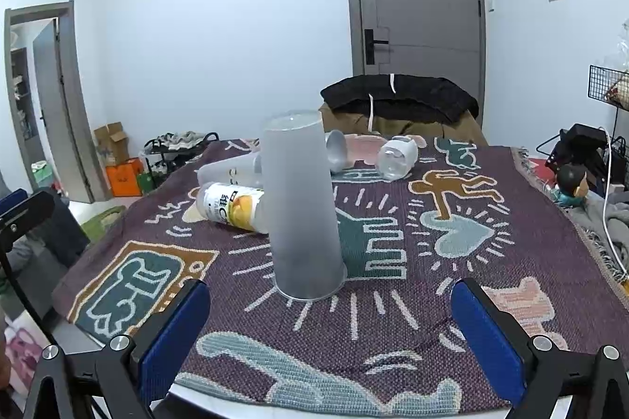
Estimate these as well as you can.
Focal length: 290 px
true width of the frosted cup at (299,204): 6.5 cm
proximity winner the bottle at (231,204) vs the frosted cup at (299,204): The frosted cup
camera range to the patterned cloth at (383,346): 23.8 cm
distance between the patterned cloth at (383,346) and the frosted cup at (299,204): 15.2 cm
